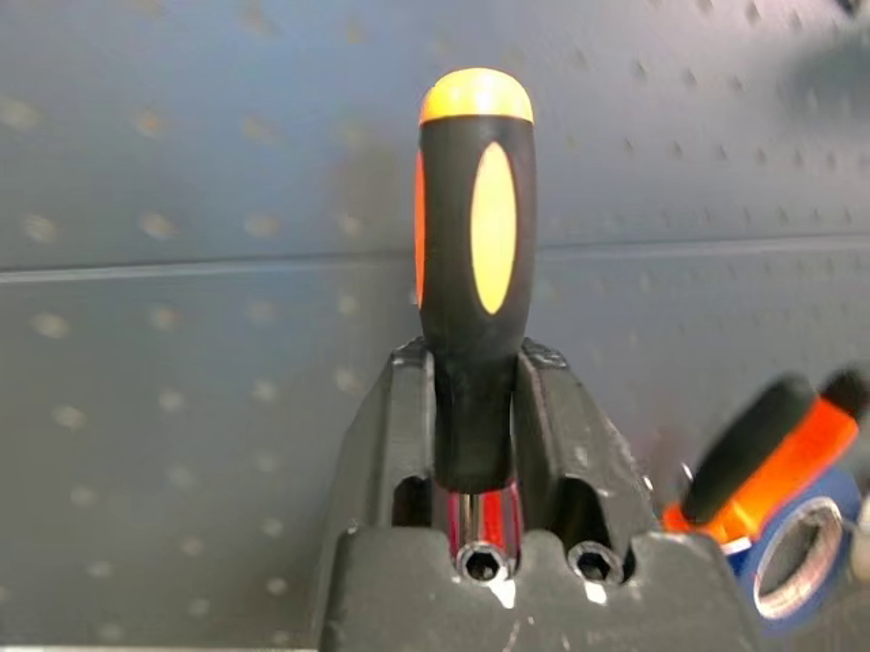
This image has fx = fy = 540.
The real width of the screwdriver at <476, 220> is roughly 2.4 cm.
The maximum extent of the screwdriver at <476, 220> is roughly 9.0 cm.
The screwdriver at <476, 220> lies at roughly 10.4 cm from the camera.
